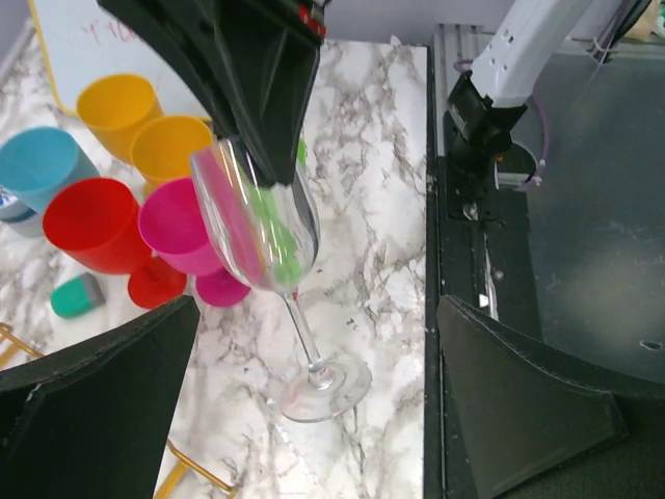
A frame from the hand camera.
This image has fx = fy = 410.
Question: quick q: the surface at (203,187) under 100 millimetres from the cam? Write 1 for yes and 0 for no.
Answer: 0

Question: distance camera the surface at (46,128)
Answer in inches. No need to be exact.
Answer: Approximately 17 inches.

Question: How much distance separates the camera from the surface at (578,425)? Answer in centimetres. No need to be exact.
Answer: Approximately 7 centimetres.

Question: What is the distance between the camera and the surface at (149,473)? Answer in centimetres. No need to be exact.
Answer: Approximately 11 centimetres.

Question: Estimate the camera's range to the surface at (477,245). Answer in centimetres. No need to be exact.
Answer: Approximately 56 centimetres.

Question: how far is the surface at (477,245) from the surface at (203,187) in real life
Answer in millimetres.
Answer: Approximately 422 millimetres.

